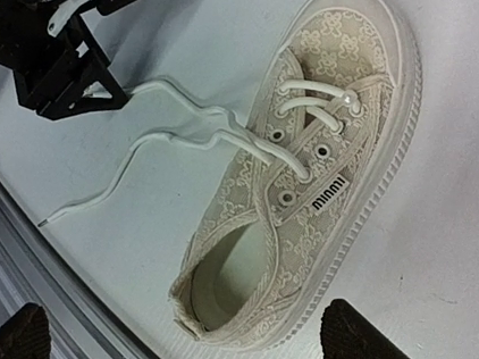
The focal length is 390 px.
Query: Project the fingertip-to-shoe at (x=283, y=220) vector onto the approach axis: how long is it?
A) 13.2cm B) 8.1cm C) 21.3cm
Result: B)
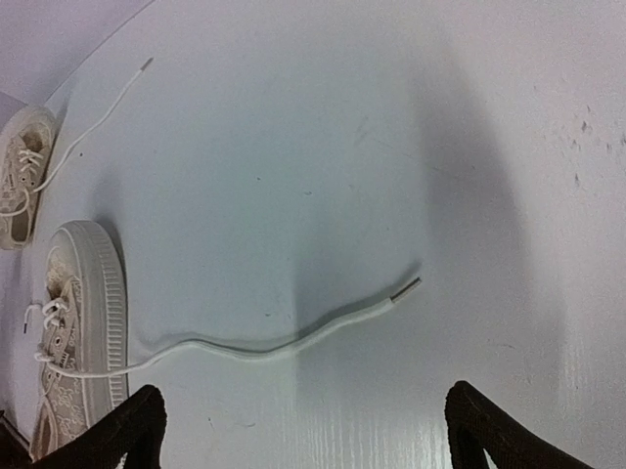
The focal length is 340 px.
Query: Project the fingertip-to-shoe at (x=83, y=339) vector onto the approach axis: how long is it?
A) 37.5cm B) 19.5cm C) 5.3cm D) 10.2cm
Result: D)
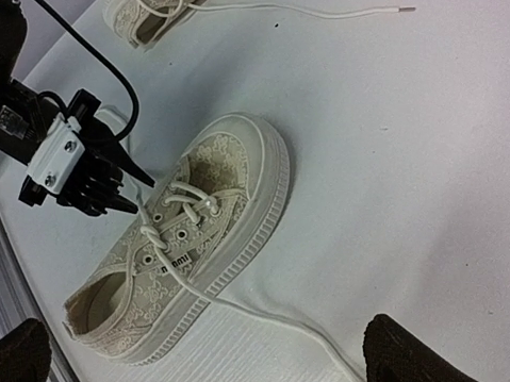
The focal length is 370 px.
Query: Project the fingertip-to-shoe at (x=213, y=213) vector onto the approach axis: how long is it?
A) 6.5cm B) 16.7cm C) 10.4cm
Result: B)
